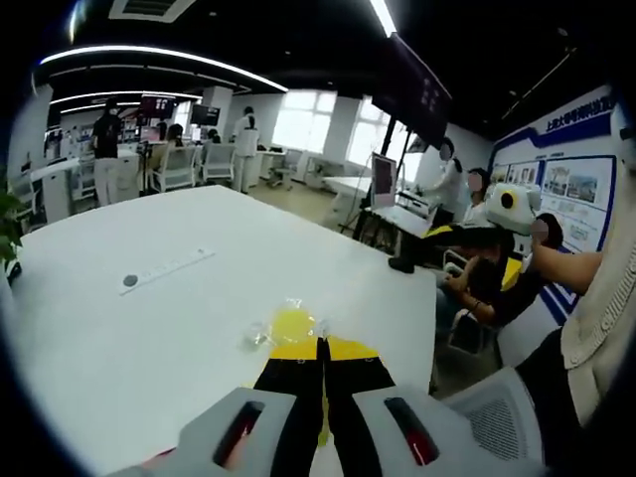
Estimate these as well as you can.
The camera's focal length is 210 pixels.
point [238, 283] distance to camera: 16.7 inches.
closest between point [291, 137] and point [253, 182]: Point [253, 182].
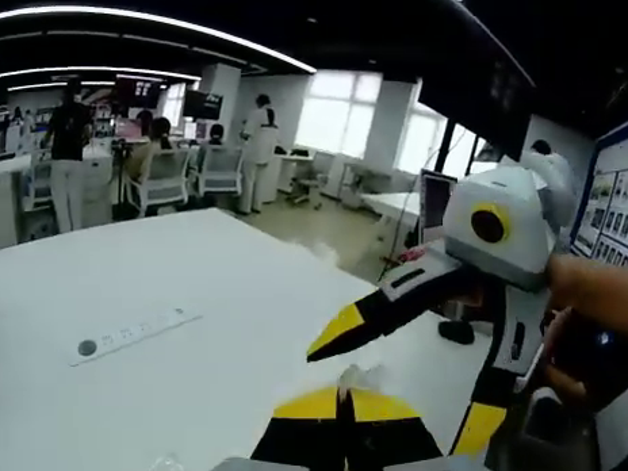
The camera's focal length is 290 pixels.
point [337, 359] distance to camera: 18.9 inches.
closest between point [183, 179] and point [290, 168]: Point [183, 179].
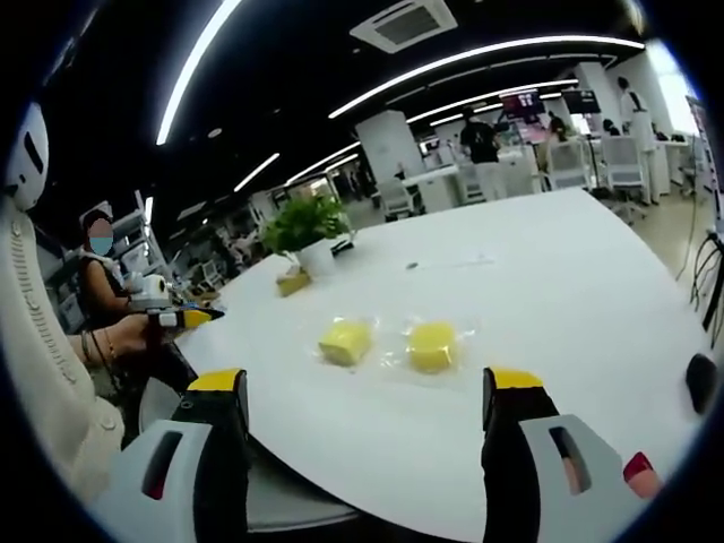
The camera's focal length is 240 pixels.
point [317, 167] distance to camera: 203.5 inches.
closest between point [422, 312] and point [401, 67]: Point [422, 312].
